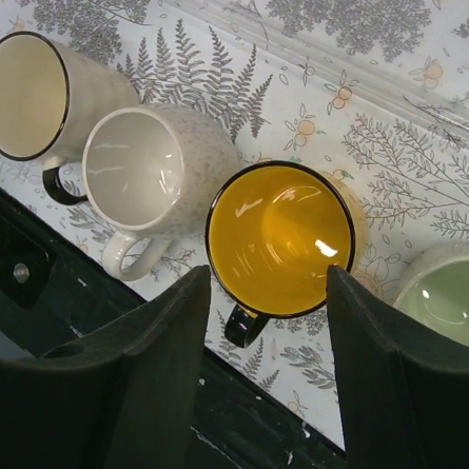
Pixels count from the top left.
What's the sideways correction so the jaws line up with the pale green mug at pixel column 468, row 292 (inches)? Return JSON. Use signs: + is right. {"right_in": 5.2}
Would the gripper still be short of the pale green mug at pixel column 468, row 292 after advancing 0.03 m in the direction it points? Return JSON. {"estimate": true}
